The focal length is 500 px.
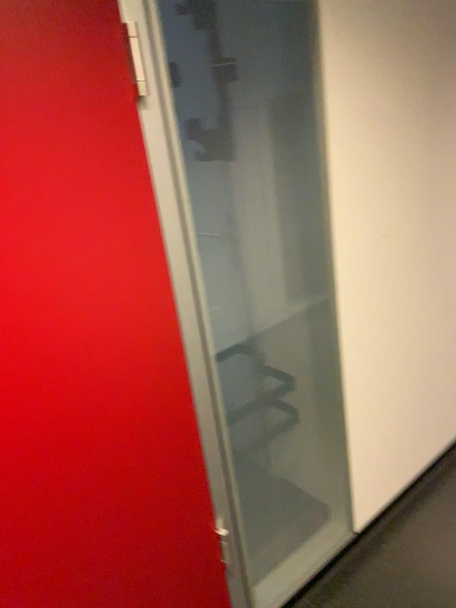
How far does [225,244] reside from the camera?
1.88 meters

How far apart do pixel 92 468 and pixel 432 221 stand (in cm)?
138

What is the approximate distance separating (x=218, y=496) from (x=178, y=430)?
28 cm

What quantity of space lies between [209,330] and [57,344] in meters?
1.01

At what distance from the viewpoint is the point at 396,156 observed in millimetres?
1540

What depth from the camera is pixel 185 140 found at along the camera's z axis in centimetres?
172

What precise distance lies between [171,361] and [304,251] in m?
0.58

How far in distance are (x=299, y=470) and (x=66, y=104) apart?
1.20m

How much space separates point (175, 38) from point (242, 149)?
509mm

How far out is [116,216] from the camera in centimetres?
94

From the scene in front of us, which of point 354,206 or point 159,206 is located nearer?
point 159,206

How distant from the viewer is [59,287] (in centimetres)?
90

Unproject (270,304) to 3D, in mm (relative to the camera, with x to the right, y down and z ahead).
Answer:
(148, 22, 1698)

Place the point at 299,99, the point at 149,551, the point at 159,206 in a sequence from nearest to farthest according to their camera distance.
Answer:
the point at 159,206 → the point at 149,551 → the point at 299,99

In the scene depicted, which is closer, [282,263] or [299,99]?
[299,99]

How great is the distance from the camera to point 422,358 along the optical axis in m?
1.89

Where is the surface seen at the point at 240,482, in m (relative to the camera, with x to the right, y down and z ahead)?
(0.03, 0.49, 1.35)

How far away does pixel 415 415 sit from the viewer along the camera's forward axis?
193 centimetres

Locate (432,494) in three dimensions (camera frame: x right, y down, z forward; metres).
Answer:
(0.79, 0.75, 1.93)

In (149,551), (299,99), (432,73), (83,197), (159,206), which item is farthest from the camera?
(432,73)

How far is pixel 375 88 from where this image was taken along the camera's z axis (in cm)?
141

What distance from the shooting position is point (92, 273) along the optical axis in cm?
93
